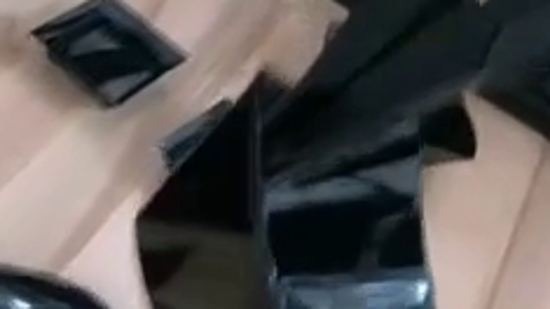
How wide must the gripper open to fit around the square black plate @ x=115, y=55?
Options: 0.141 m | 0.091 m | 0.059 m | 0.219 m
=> 0.059 m
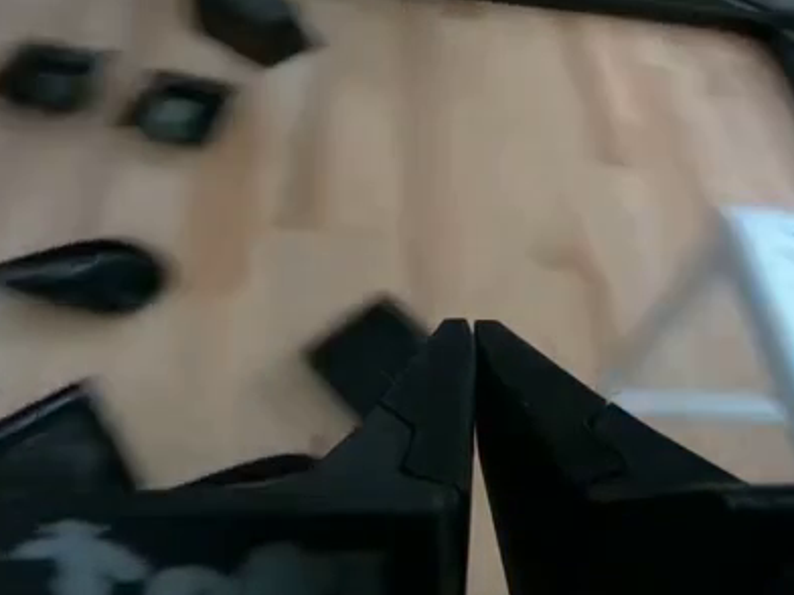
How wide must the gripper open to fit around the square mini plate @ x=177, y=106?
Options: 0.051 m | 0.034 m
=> 0.051 m
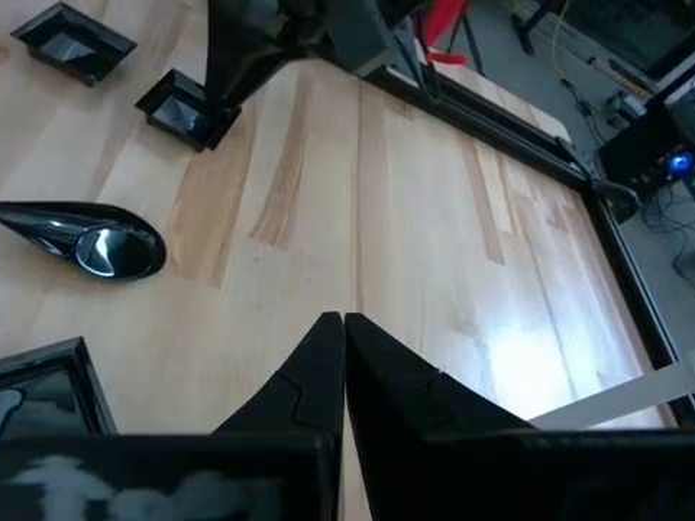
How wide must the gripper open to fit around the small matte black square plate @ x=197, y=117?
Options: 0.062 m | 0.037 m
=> 0.062 m
